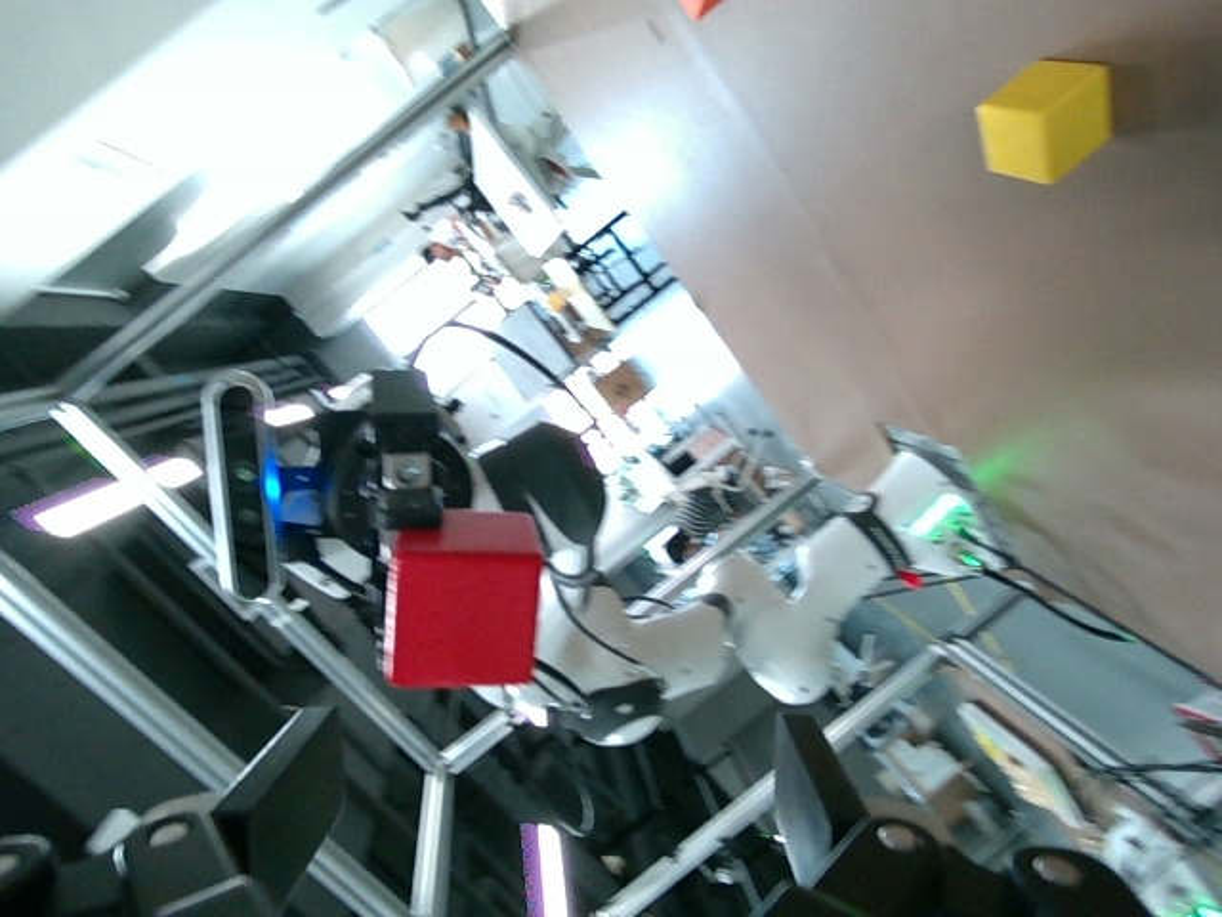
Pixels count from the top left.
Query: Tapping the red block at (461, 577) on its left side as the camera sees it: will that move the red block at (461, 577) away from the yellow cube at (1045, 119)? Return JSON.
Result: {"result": "no"}
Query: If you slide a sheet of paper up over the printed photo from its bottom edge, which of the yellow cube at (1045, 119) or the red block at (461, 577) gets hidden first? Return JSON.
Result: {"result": "the red block"}
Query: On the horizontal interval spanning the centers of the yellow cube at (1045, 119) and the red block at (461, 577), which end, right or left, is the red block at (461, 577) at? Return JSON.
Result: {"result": "left"}
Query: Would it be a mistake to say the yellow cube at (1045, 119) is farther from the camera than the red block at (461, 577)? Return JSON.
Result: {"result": "no"}
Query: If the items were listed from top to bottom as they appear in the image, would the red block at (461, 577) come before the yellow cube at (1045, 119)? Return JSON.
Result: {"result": "no"}
